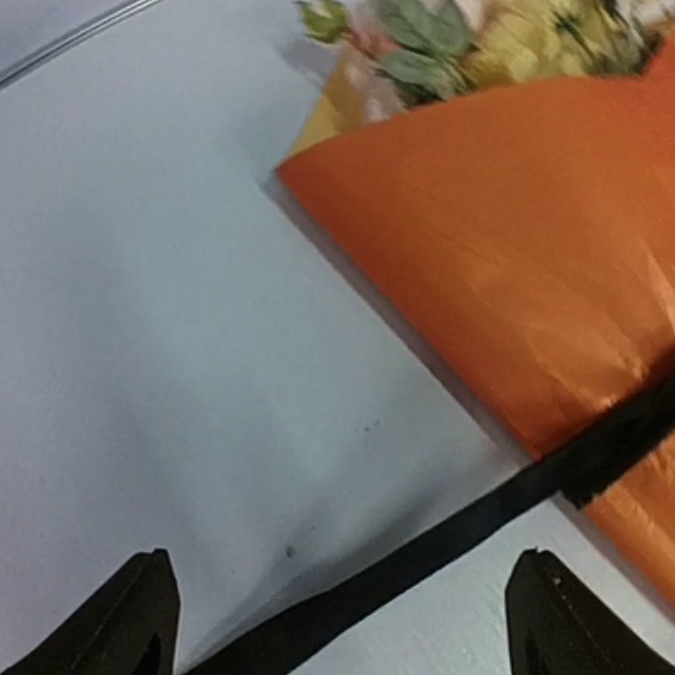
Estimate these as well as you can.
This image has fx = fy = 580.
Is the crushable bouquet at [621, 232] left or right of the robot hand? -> right
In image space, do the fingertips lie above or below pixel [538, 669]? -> above
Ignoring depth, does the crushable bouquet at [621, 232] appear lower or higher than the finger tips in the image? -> higher
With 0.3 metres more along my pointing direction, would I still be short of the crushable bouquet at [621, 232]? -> no
